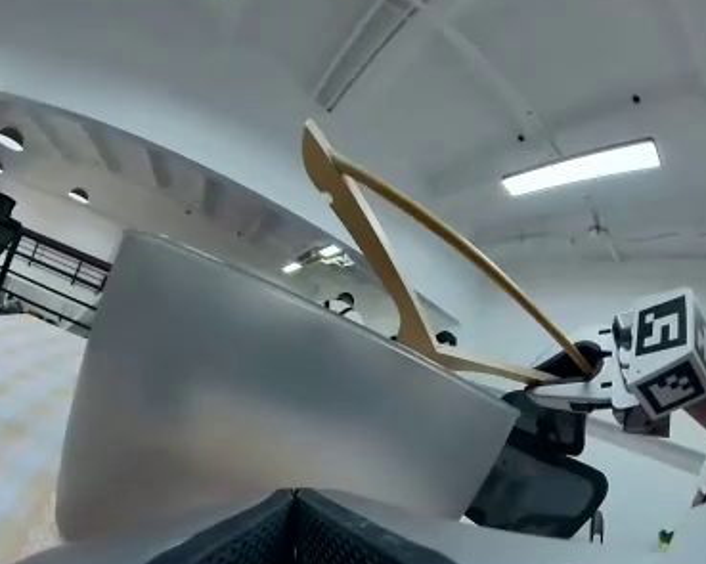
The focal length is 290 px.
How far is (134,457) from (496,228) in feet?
16.162

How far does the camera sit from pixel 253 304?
155 millimetres

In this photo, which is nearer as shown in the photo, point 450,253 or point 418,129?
point 418,129

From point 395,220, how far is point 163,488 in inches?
157.77

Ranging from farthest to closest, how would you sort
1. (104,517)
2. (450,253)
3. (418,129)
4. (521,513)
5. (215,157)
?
1. (450,253)
2. (418,129)
3. (215,157)
4. (521,513)
5. (104,517)

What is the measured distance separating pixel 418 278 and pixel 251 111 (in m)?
2.948

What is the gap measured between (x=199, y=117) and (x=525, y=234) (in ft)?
14.291

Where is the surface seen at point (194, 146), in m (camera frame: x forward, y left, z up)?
(2.783, 1.609, 1.542)

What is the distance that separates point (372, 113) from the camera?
3.539 m

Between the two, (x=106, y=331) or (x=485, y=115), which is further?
(x=485, y=115)

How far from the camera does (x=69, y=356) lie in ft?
1.618

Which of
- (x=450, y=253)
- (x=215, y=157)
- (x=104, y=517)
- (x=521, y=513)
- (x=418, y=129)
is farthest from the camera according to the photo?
(x=450, y=253)

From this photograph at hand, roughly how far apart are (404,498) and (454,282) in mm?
4512

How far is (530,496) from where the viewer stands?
81.3 cm

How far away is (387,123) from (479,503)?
390.4cm

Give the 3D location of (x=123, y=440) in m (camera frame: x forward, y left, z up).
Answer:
(0.120, 0.137, -0.091)

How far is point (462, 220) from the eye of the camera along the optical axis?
4.535m

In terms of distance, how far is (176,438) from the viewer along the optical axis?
13.2cm

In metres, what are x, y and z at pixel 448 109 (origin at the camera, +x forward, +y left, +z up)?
(3.173, -1.100, 1.940)

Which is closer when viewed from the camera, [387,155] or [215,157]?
[215,157]

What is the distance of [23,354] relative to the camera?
0.353m

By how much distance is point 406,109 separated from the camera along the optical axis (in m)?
3.360

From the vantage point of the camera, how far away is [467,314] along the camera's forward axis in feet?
14.983
